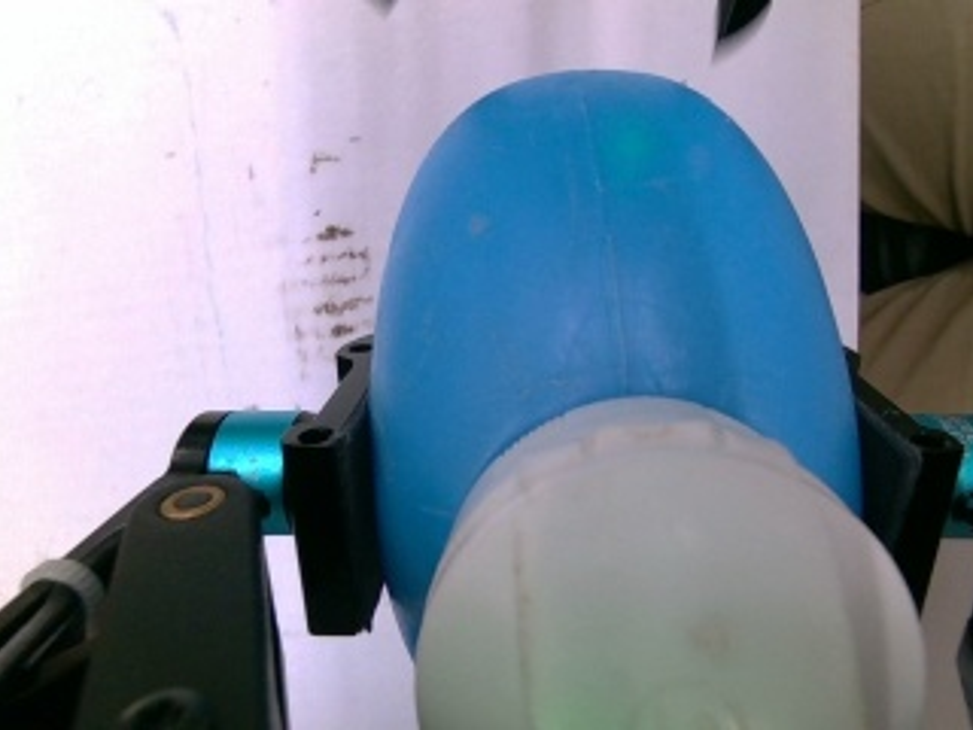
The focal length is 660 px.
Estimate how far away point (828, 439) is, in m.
0.086
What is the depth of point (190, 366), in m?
0.318
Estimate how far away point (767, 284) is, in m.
0.088
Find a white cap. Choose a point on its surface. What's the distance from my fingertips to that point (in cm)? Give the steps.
Where the fingertips would meet: pixel (591, 403), depth: about 11.2 cm
White cap: pixel (667, 591), depth: about 5.6 cm
Forward = object depth - fingertip depth = 5.6 - 11.2 = -5.6 cm
Right of the fingertips: about 0.1 cm
Down from the fingertips: about 1.3 cm
Total distance = sqrt(forward^2 + right^2 + down^2) = sqrt((-5.6)^2 + 0.1^2 + 1.3^2) = 5.7 cm
